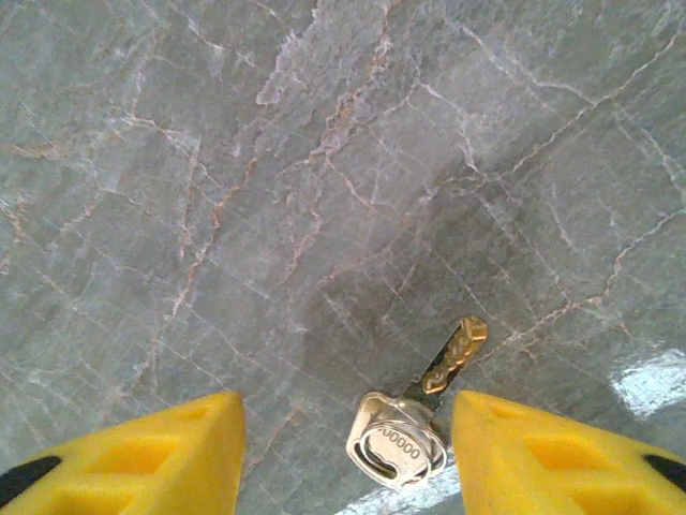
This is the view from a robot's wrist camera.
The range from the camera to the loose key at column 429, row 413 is 0.110 metres.
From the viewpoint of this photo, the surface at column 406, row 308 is 0.108 metres away.
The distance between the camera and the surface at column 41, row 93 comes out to 0.133 metres.
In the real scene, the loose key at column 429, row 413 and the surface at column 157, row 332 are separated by 0.086 metres, point to point.
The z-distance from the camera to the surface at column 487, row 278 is 0.102 metres.
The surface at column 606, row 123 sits 0.091 metres from the camera.
